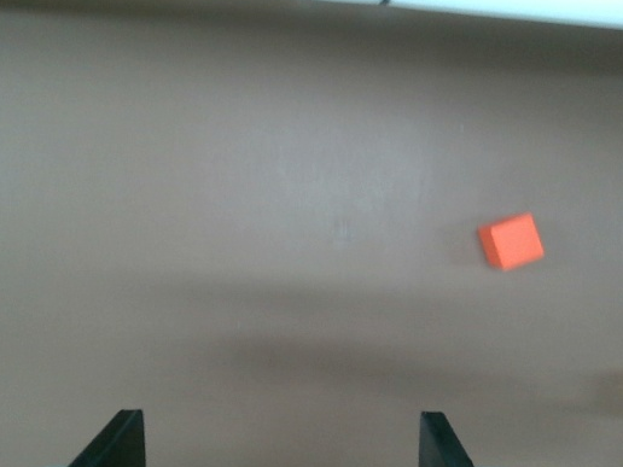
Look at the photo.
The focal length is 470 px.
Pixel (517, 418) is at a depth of 0.58 m.
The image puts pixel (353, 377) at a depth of 0.58 m.
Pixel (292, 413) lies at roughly 0.58 m from the camera.
